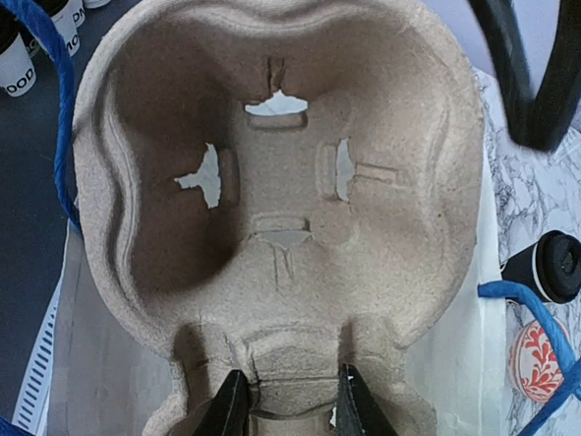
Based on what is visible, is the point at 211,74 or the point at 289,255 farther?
the point at 289,255

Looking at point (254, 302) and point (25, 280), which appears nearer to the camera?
point (254, 302)

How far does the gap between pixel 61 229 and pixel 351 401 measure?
0.416 metres

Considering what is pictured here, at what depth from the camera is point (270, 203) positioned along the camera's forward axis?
12.0cm

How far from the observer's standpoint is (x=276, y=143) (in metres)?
0.114

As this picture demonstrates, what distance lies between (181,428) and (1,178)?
0.493 meters

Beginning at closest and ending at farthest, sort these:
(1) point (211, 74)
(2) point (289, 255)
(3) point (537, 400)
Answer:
(1) point (211, 74) < (2) point (289, 255) < (3) point (537, 400)

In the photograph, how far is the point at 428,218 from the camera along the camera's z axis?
8.4 centimetres

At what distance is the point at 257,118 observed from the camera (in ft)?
0.362

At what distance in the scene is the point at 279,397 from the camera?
0.089 meters

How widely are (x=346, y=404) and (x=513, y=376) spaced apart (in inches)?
16.50

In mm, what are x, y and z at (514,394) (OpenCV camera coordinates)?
(312, 246, 357)

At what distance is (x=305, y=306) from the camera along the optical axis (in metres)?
0.095

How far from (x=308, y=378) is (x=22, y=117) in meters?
0.572

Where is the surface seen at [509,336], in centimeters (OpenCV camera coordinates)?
(30.7, 16.6, 38.8)

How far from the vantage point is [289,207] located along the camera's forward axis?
121 mm

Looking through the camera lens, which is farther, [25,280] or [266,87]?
[25,280]

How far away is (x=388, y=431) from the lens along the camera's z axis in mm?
61

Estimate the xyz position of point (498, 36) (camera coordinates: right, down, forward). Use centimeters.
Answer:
(6.1, -5.2, 7.6)

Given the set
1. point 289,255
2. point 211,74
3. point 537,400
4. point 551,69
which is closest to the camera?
point 551,69

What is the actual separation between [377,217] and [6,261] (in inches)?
18.17

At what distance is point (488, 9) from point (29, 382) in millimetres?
500

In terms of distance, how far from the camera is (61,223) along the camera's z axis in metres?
0.362
